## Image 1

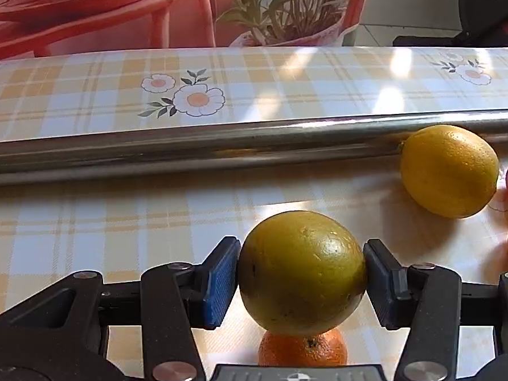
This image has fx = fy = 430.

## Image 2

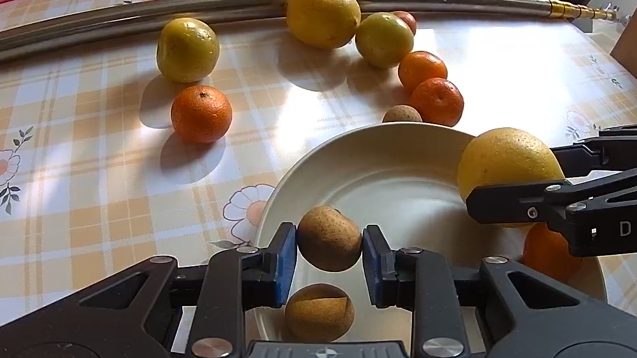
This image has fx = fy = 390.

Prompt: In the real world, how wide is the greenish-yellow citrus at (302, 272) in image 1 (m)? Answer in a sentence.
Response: The greenish-yellow citrus at (302, 272) in image 1 has a width of 0.040 meters.

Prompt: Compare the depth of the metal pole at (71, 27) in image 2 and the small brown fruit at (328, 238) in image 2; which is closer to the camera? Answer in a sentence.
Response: Comparing how far the metal pole at (71, 27) in image 2 and the small brown fruit at (328, 238) in image 2 are from the camera, the nearer is the small brown fruit.

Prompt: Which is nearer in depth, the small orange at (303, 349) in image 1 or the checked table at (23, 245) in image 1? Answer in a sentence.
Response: Comparing how far the small orange at (303, 349) in image 1 and the checked table at (23, 245) in image 1 are from the camera, the nearer is the small orange.

